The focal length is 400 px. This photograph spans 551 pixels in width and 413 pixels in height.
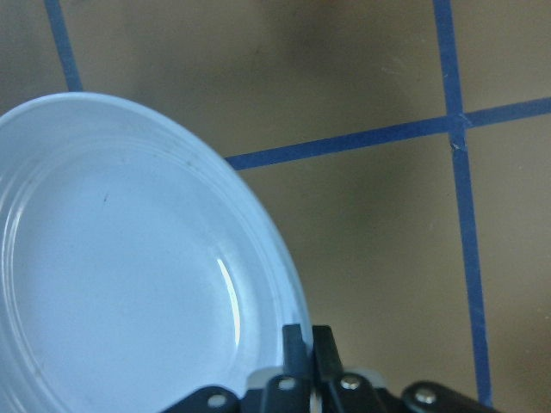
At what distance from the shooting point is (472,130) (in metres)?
0.25

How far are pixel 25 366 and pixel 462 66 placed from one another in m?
0.30

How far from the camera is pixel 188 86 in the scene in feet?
0.85

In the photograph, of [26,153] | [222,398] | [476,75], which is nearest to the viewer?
[222,398]

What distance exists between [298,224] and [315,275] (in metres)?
0.04

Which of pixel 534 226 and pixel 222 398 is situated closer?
pixel 222 398

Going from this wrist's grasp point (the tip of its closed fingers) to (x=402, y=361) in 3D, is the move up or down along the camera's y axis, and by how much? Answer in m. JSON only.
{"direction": "down", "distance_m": 0.053}

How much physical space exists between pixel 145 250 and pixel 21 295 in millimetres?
73

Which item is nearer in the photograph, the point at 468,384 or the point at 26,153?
the point at 26,153

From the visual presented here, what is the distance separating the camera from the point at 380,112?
253 mm

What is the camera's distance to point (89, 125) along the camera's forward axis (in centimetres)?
17.8

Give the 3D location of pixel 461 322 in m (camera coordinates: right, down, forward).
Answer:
(0.126, 0.080, 0.275)

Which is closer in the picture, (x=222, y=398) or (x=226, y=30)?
(x=222, y=398)

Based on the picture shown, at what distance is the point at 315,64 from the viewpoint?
0.25m

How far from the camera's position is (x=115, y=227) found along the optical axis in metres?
0.20

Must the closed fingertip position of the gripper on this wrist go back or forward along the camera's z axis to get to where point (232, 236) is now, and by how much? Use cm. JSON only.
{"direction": "forward", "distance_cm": 3.7}

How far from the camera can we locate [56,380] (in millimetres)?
214

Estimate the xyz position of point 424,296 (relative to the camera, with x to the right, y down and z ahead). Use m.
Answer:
(0.101, 0.061, 0.273)

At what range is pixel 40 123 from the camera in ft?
0.57

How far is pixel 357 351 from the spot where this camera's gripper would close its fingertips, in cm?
14.0

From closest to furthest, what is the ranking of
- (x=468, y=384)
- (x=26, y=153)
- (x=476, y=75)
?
(x=26, y=153), (x=476, y=75), (x=468, y=384)

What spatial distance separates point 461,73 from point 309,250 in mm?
146

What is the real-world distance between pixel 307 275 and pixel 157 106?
0.15 meters

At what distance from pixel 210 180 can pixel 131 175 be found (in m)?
0.04

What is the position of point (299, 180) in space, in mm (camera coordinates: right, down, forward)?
(14, -17, 265)

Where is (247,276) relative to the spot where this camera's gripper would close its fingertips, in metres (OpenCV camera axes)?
(-0.026, -0.023, 0.037)

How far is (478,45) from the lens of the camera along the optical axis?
24.0cm
